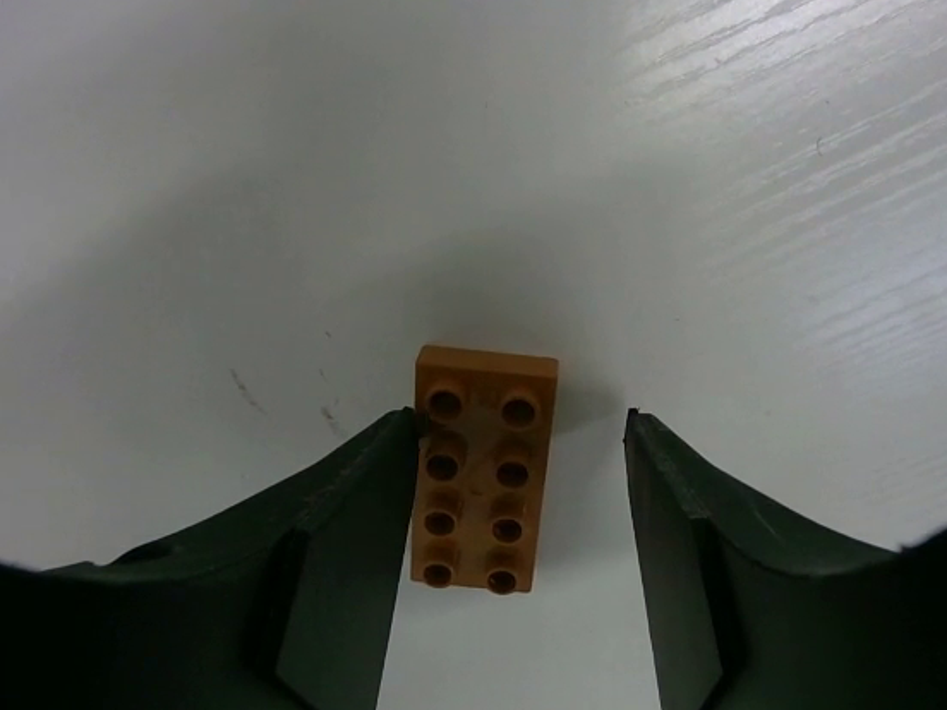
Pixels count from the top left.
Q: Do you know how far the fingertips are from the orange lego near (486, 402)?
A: 1 cm.
